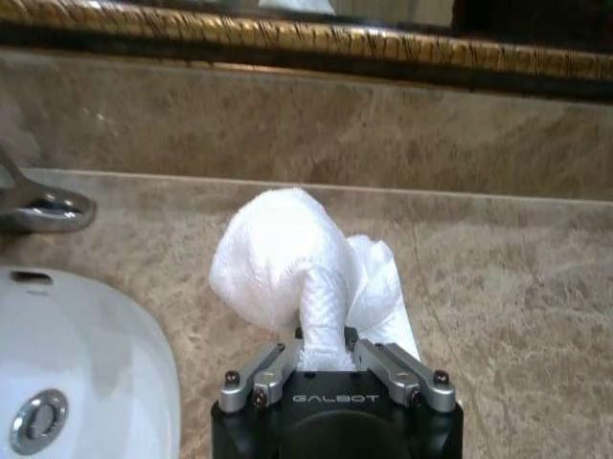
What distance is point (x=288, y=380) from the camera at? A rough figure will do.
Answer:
~14 cm
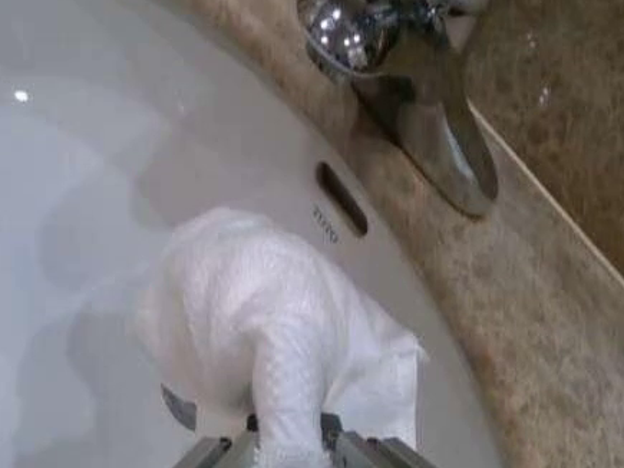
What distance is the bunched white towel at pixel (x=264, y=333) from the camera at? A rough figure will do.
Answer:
~18 cm
